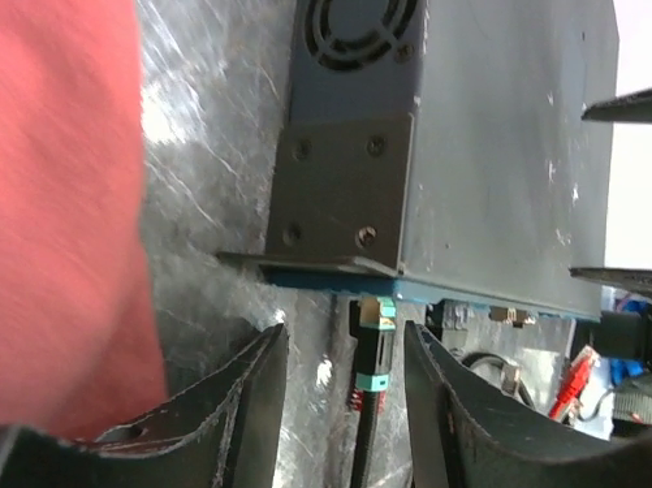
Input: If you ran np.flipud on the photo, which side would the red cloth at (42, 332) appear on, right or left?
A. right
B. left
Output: B
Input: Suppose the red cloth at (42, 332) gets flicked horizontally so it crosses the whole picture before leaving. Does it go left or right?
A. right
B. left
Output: A
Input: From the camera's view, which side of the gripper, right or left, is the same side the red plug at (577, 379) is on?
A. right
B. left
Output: A
